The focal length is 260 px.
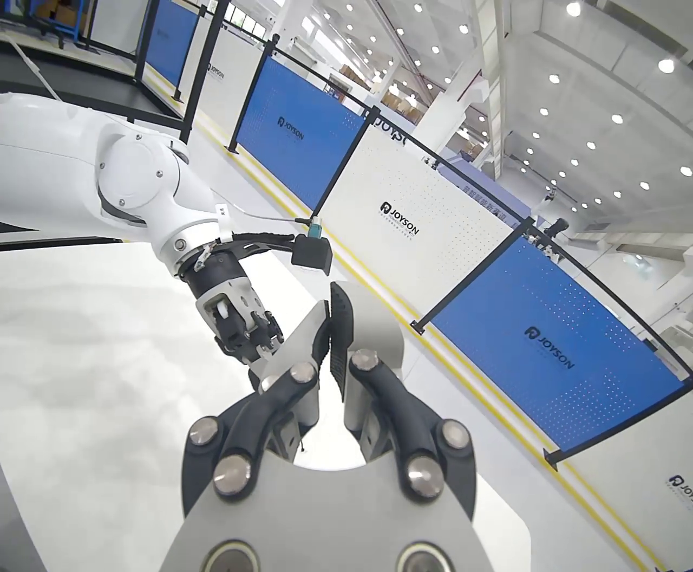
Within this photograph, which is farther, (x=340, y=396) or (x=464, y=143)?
(x=464, y=143)

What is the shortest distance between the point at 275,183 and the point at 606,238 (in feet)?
22.33

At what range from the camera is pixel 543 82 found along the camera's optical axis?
13.920 feet

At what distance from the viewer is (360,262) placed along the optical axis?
2.04 metres

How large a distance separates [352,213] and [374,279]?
1.701 feet

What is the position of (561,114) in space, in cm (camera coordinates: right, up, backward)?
(419.4, 301.2, -449.5)

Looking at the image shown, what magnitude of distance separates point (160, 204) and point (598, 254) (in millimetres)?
7292

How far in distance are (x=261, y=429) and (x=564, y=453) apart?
2.82 m

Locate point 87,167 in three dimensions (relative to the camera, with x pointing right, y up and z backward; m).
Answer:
(-0.212, 0.094, -0.216)

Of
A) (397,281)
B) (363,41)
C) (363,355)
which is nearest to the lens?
(363,355)

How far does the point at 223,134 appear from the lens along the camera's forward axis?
7.614 feet

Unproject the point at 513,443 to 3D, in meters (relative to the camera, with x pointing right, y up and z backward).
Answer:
(1.377, -1.283, -1.927)

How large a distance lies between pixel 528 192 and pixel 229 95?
274.20 inches

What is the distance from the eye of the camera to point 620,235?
484.6 centimetres

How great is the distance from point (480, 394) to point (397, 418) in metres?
2.39

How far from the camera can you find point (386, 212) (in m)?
1.82

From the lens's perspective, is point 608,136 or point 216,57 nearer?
point 216,57

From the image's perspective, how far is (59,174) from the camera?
20.4cm

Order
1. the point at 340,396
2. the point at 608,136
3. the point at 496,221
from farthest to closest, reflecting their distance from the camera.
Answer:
the point at 608,136 → the point at 496,221 → the point at 340,396

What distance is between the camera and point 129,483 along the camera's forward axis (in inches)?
10.57

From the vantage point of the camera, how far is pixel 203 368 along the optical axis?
1.343 ft

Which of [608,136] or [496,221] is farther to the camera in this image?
[608,136]

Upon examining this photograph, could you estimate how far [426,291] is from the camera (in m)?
1.87
